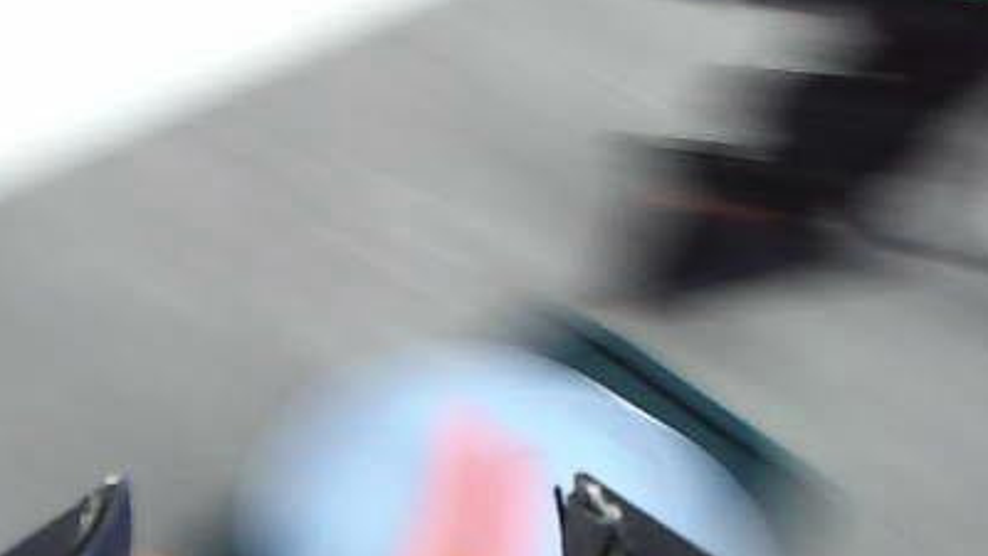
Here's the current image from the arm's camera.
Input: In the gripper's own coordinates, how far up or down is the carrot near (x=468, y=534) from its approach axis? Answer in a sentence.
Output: Moving 8.3 in down aligns it.
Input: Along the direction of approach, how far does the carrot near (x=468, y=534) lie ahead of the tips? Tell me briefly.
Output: Something like 12.7 in.
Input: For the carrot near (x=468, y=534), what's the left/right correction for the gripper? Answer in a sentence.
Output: It's 2.1 in right.
